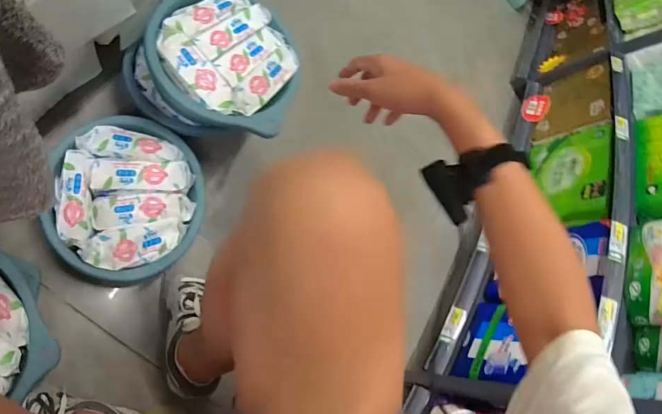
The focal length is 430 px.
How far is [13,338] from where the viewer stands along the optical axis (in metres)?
0.401

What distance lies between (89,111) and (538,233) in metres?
0.729

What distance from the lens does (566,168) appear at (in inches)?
40.62

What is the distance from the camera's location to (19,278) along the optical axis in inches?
16.78

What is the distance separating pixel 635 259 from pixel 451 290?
1.464 feet

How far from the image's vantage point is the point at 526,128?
4.218 ft

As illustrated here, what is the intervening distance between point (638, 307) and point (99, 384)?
0.966m

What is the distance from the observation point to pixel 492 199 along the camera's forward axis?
0.375 meters

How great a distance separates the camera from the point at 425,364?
89.2 centimetres

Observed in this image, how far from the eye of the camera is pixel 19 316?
41.4cm

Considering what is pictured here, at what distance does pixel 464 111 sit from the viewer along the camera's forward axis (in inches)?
16.07

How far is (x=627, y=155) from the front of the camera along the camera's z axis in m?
0.874

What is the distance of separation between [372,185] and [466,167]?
0.140m

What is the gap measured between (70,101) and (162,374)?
520 mm

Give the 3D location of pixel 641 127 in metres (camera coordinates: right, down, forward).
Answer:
(0.844, -0.256, 0.936)

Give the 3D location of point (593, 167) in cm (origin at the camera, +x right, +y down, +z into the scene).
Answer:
(67.9, -13.0, 96.2)

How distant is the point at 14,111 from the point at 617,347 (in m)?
0.849

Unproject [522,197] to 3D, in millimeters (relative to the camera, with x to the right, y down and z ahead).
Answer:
(172, -14, 362)
